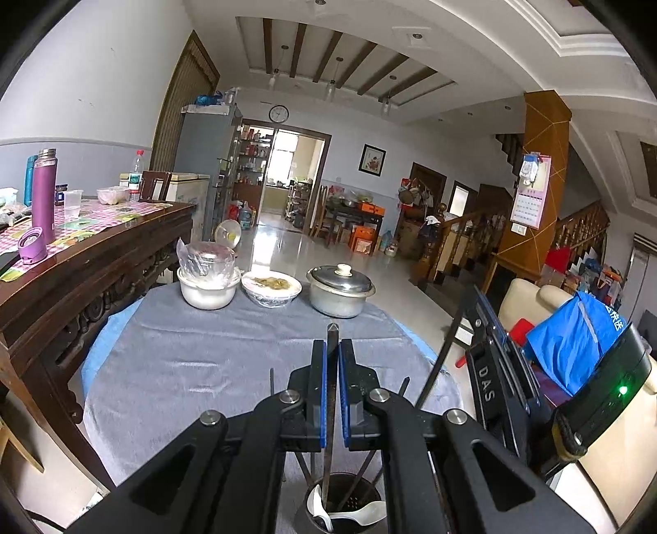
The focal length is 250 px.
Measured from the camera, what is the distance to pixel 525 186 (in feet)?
5.433

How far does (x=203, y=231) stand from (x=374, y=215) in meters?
2.832

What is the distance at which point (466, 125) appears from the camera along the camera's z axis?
3476 mm

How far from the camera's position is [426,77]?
2144mm

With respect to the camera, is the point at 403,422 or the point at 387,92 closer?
the point at 403,422

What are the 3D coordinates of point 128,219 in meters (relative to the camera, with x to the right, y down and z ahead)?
(-0.553, -0.172, 0.520)

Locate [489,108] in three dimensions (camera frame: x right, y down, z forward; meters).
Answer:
(2.386, -2.563, 2.481)

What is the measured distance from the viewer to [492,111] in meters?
2.521

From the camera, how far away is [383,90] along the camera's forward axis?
3.048m

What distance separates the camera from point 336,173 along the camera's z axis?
4.546 m

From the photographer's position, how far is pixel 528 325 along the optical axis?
137.3cm

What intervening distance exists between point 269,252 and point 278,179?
2.183 m

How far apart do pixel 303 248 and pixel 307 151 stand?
215.5 cm

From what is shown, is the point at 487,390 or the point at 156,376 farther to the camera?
the point at 156,376

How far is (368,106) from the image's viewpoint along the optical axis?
3747 millimetres

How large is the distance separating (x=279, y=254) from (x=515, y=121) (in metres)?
4.097

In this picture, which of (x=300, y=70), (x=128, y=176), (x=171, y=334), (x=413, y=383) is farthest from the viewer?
(x=300, y=70)
